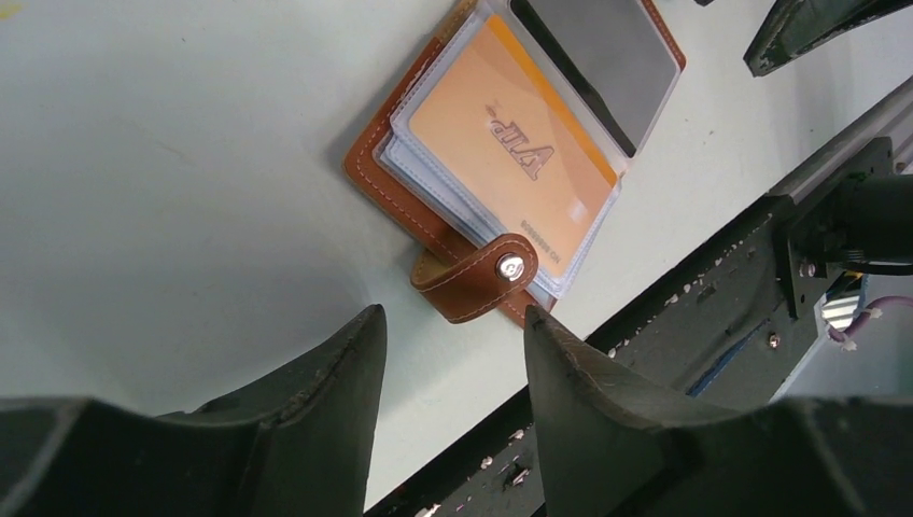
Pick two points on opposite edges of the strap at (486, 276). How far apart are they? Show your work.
Real size: about 4.0 cm
Edges: (419, 290), (537, 267)
Apparent size = sqrt((537 - 419)^2 + (290 - 267)^2) = 120 px
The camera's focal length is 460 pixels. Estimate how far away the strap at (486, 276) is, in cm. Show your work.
Distance from the camera = focal length * real size / apparent size = 460 * 4.0 / 120 = 15.3 cm
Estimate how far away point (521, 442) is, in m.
0.193
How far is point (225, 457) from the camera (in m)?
0.048
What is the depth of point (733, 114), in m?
0.268
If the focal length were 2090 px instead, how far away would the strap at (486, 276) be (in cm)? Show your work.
Distance from the camera = focal length * real size / apparent size = 2090 * 4.0 / 120 = 69.7 cm
